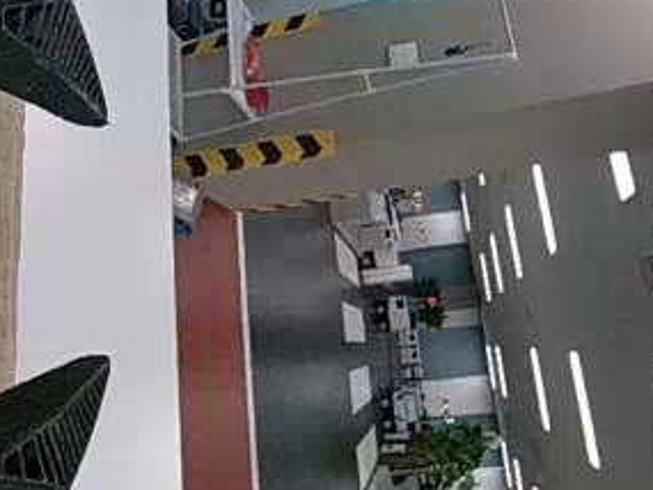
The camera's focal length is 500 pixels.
The depth of pixel <221, 291> is 10 feet.
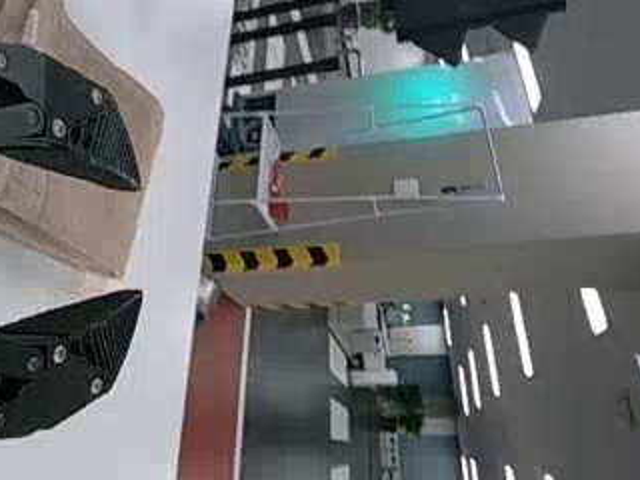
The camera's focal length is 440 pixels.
The depth of the towel at <87, 215> is 1 foot.
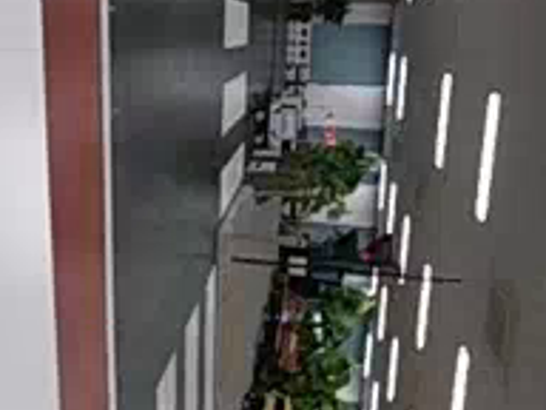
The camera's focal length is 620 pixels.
The depth of pixel <257, 206> is 31 feet.
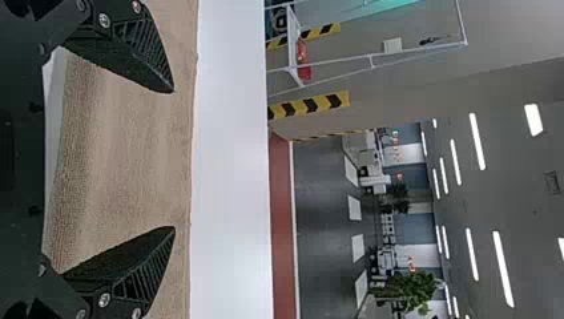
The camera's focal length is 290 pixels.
The depth of the towel at <127, 153> is 1 foot.
